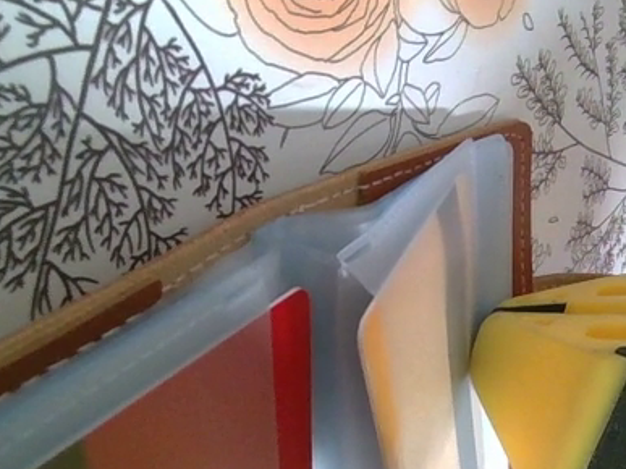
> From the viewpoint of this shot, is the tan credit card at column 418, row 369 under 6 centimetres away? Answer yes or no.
No.
